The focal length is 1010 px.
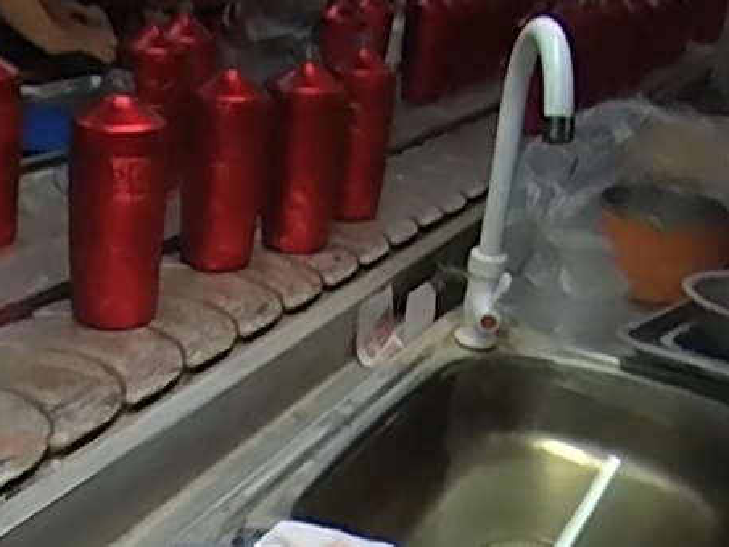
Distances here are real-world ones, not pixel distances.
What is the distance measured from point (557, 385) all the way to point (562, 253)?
130 millimetres

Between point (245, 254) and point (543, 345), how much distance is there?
1.025 ft

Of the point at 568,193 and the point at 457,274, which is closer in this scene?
the point at 457,274

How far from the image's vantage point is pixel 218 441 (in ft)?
2.515

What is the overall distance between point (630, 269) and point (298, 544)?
54.4 centimetres

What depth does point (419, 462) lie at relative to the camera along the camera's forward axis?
105.1cm

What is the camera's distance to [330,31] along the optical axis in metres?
1.558

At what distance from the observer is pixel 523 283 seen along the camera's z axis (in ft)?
3.320

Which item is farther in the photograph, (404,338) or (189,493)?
(404,338)

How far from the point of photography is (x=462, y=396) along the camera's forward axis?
1010mm

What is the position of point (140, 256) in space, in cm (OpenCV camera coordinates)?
(-19.2, -1.4, 86.1)

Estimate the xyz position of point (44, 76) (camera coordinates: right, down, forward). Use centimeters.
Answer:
(-58.7, -36.2, 183.2)

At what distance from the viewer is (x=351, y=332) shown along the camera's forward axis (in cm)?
96.7

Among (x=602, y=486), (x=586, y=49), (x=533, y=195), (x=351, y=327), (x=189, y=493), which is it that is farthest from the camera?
(x=586, y=49)

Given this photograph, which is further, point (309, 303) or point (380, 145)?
point (380, 145)

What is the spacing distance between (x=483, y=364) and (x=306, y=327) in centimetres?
20.0

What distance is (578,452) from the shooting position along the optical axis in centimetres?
86.5

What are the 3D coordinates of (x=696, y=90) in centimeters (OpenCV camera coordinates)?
(68.9, -38.0, 214.2)

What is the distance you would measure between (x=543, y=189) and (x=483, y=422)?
0.911 feet

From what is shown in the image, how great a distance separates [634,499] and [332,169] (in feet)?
1.555

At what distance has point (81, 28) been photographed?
2.089 metres

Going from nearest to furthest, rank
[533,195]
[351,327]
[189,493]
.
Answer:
[189,493] < [351,327] < [533,195]

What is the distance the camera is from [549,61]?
0.735m
